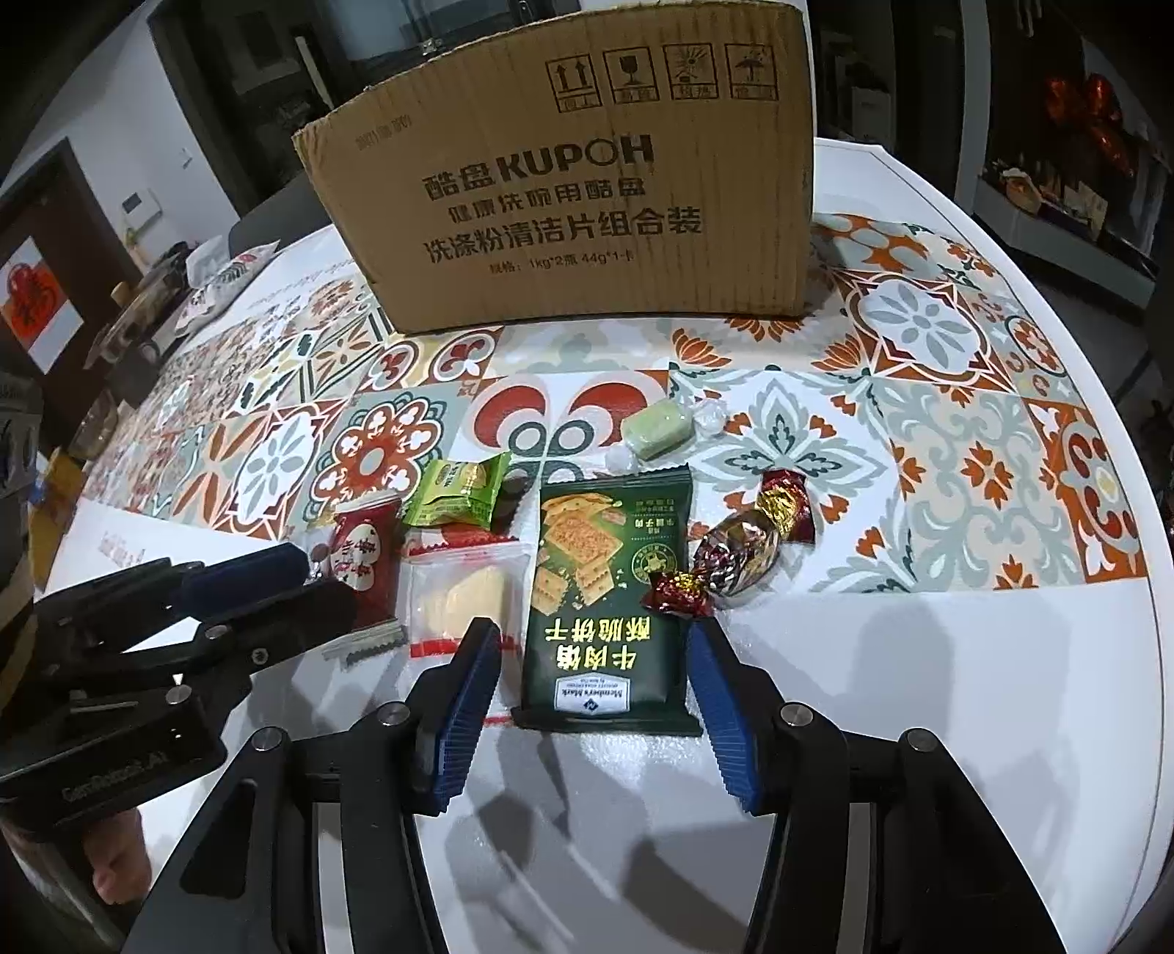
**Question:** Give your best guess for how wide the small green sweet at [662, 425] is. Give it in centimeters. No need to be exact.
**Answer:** 2 cm

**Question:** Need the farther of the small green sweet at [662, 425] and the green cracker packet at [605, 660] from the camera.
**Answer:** the small green sweet

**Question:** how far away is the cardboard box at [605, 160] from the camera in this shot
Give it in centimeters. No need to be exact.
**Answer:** 14 cm

